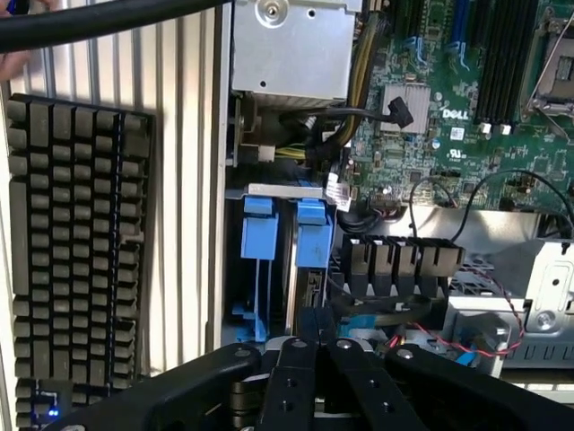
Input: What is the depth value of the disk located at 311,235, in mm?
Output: 219 mm
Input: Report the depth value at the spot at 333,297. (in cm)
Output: 29.0 cm
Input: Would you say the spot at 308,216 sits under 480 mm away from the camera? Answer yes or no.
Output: Yes
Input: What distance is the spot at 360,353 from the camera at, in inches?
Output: 4.1 in
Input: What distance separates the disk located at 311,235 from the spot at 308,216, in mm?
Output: 15 mm
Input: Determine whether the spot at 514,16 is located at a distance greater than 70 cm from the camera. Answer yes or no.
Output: No
